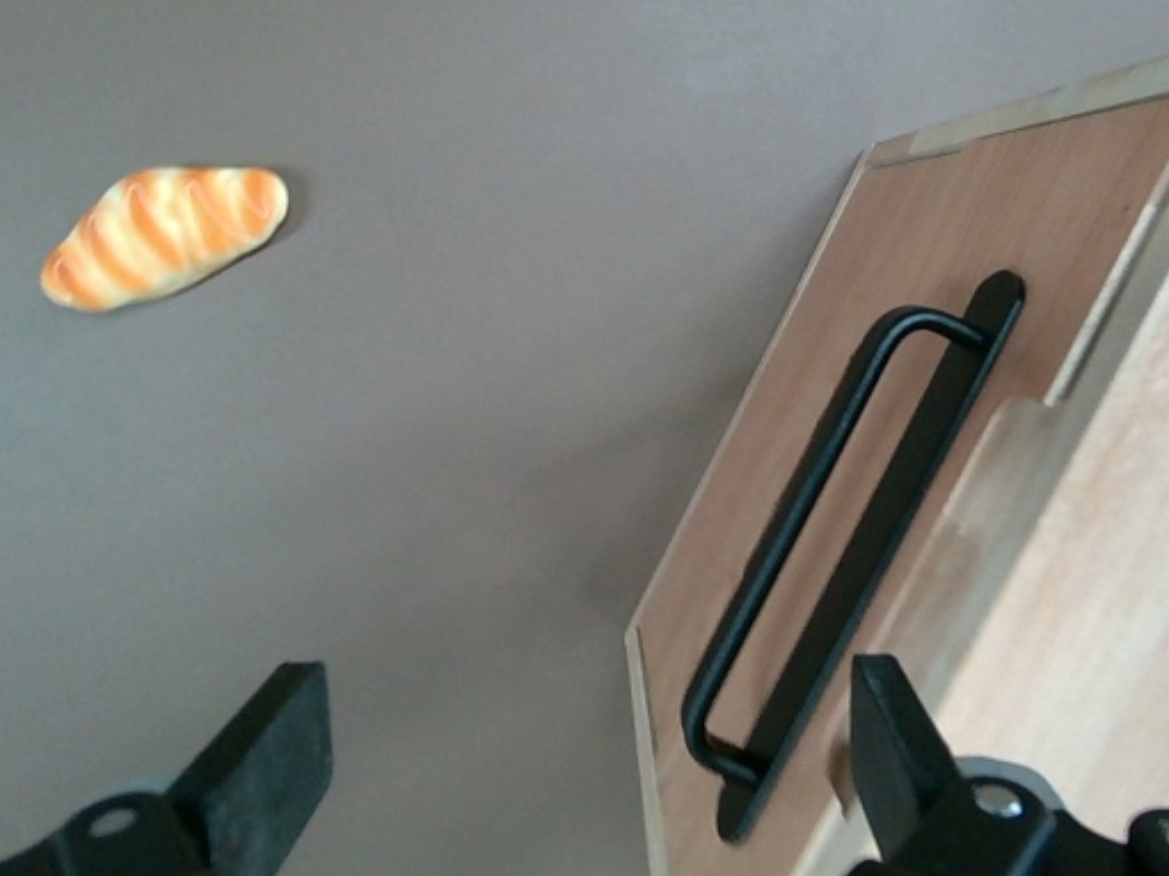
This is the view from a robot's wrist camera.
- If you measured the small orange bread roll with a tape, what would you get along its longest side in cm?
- 13.7 cm
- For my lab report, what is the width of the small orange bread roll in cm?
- 6.5 cm
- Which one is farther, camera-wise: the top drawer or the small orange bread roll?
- the small orange bread roll
